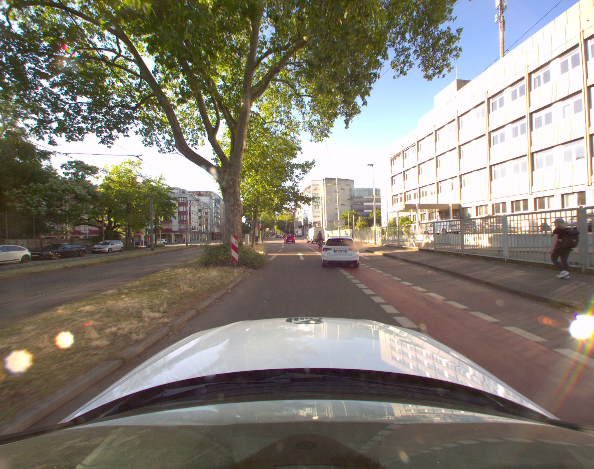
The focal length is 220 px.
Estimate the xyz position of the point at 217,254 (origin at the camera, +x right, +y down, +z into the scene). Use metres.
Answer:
(-3.65, 0.92, 9.74)

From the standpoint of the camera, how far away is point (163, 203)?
1626 inches

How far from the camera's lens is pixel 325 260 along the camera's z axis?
9.68 metres

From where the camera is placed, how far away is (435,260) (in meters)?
11.2

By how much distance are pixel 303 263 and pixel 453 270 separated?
635 centimetres

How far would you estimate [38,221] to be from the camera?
94.7 ft

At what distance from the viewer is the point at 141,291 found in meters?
5.60

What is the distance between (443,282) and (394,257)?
692cm

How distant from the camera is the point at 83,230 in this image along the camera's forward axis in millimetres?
62931

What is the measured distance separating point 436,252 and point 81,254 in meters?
32.3

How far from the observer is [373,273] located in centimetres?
837

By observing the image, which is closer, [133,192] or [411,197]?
[133,192]

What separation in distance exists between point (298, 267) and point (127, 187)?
1398 inches

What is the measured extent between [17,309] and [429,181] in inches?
1938

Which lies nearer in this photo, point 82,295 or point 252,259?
point 82,295

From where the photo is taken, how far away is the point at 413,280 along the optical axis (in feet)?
23.9

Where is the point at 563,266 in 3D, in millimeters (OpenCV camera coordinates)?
(7343, 917, 6215)

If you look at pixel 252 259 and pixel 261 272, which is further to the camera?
pixel 252 259

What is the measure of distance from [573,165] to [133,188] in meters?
52.7

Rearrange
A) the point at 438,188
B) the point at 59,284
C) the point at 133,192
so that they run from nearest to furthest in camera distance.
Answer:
the point at 59,284, the point at 133,192, the point at 438,188

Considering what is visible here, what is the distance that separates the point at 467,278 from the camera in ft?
24.5

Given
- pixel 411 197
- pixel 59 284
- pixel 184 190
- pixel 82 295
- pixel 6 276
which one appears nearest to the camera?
pixel 82 295

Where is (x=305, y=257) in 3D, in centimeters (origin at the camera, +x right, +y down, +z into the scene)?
(27, 156, 1427)
